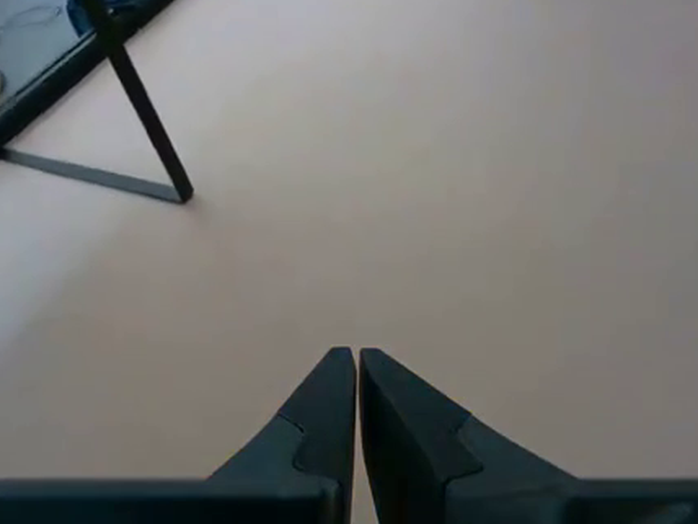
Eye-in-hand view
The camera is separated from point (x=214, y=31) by 42.9 cm.
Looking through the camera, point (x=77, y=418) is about 21.7 cm away.
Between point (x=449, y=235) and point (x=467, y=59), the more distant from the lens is point (x=467, y=59).
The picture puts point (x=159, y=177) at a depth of 31.7 cm.
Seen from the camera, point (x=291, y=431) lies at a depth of 6.8 cm.
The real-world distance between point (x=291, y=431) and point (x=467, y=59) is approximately 31.4 cm.
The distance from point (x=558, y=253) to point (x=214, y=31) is 33.7 cm.
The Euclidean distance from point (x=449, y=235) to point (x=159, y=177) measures 18.1 cm.
